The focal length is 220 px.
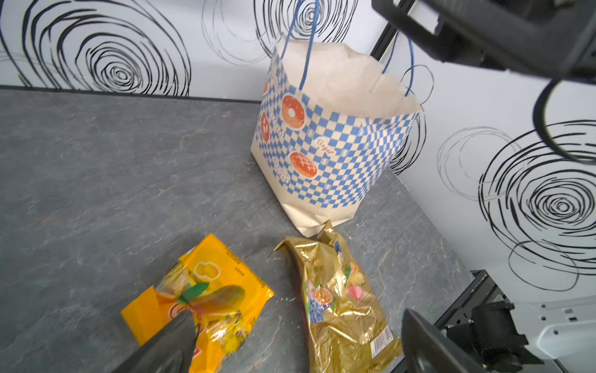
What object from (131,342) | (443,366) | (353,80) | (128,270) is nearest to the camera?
(443,366)

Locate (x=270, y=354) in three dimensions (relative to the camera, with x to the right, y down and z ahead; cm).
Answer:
(-4.2, 23.8, 32.3)

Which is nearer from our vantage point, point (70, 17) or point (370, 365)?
point (370, 365)

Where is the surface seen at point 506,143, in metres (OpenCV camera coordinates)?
(0.540, -0.104, 0.566)

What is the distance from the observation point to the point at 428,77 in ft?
2.293

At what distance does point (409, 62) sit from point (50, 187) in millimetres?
943

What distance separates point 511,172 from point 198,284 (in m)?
0.756

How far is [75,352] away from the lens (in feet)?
0.830

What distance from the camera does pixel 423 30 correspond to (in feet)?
0.587

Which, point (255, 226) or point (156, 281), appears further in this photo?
point (255, 226)

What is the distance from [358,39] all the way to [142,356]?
898 mm

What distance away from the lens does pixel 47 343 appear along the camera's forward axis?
0.818 feet

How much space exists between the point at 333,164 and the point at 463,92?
55.4 centimetres

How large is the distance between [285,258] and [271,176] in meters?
0.155

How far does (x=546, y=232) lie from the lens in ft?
1.721

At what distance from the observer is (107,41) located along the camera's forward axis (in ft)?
1.560

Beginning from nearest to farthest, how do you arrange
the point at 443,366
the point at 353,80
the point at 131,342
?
the point at 443,366 → the point at 131,342 → the point at 353,80

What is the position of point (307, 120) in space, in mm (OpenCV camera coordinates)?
(14, -84, 303)

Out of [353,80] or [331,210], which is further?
[353,80]

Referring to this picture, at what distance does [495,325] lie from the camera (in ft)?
1.154

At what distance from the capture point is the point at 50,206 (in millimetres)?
330

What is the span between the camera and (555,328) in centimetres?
29.7

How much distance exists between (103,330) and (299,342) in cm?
26.8
